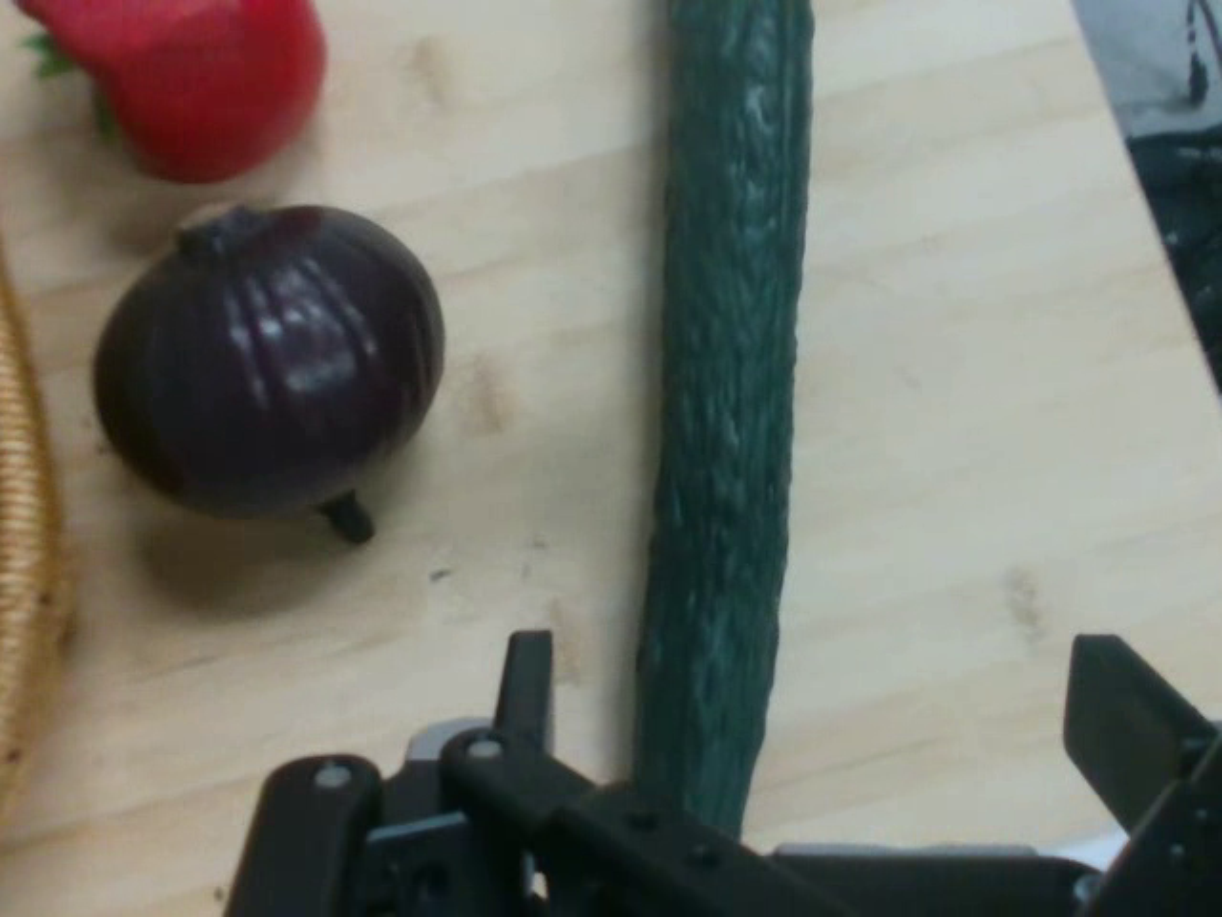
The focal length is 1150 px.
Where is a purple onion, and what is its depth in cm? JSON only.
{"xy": [268, 360], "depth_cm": 24.9}
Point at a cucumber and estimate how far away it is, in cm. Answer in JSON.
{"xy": [726, 400], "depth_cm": 28.3}
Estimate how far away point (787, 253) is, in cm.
29.0
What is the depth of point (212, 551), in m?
0.310
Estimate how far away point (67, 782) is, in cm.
29.9
